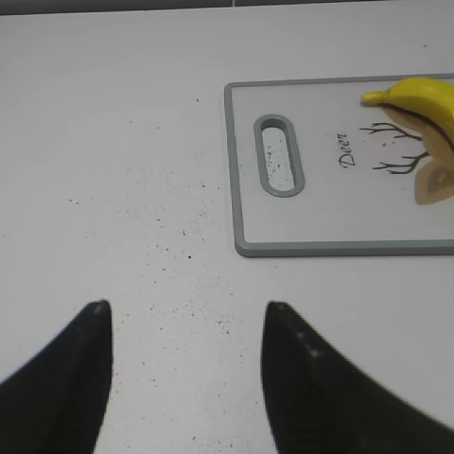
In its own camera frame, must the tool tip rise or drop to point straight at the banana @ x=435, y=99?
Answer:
Up.
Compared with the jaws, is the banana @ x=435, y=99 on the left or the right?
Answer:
Right.
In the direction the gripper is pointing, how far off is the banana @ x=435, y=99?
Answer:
36.5 centimetres.
